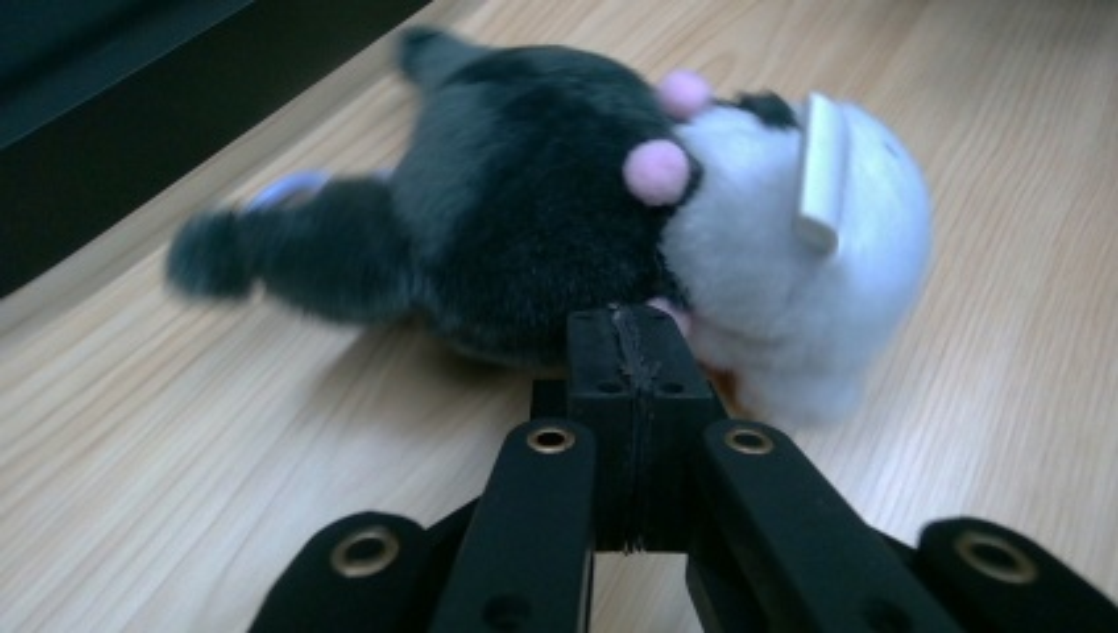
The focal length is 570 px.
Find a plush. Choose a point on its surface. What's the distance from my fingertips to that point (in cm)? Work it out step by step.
Where the fingertips would meet: at (608, 354), depth ≈ 11.4 cm
Plush: at (589, 191), depth ≈ 10.1 cm
Forward = object depth − fingertip depth = 10.1 − 11.4 = -1.3 cm
Right of the fingertips ≈ -0.4 cm
Down from the fingertips ≈ -3.0 cm
Distance = √(forward² + right² + down²) = √((-1.3)² + (-0.4)² + (-3.0)²) = 3.3 cm
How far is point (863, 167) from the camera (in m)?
0.089
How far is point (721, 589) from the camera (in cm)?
6.5
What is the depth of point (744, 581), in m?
0.062
